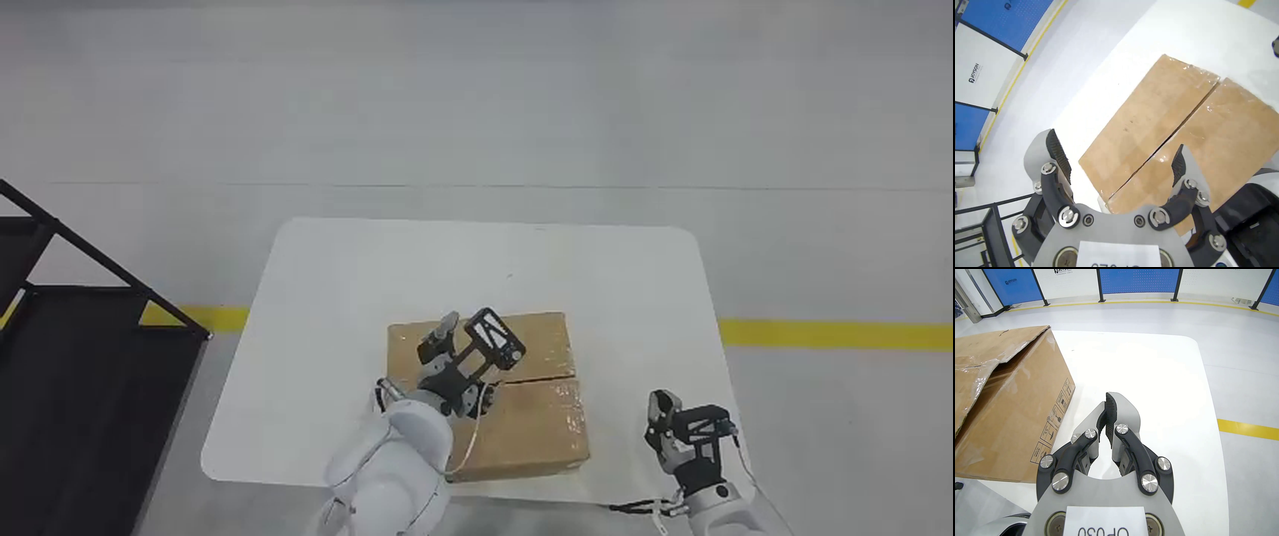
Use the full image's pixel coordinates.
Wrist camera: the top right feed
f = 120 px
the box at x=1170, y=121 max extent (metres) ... 0.31
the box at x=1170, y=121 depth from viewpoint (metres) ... 0.22
